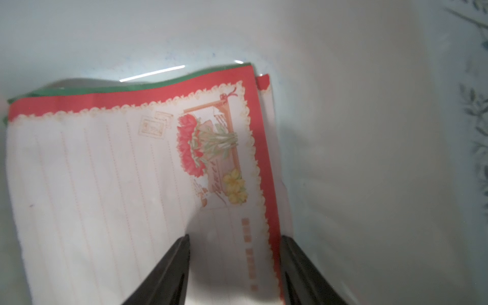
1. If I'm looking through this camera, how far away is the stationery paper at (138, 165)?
Around 3.5 inches.
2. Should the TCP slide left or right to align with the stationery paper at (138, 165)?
Left.
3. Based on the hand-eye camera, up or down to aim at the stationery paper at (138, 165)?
Up.
